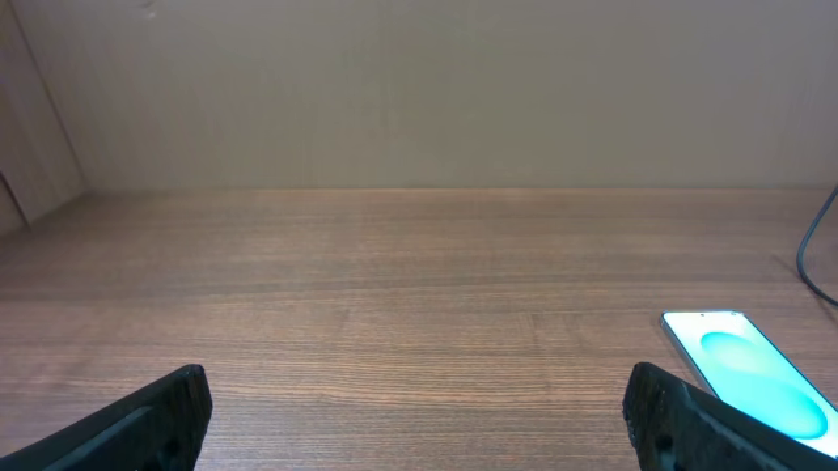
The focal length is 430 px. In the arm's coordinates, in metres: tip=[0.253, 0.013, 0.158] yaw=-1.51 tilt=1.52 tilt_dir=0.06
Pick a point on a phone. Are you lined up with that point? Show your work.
Phone: at (743, 368)
Going straight down, the gripper lands: below the picture
Gap right in the picture ~ 0.240 m
Gap up in the picture ~ 0.160 m
Picture right, in the arm's axes = (cos(yaw), sin(yaw)) = (cos(-1.51), sin(-1.51)) = (0.061, -0.998)
Picture up, in the arm's axes = (-sin(yaw), cos(yaw)) = (0.998, 0.061)
Move = gap right * picture right + gap up * picture up = 0.240 * (0.061, -0.998) + 0.160 * (0.998, 0.061) = (0.174, -0.230) m
Goal = tip + move = (0.253, 0.013) + (0.174, -0.230) = (0.427, -0.217) m
Length of the move = sqrt(0.174**2 + (-0.230)**2) = 0.288 m
Lined up (within 0.02 m)? 0.288 >= 0.02, so no
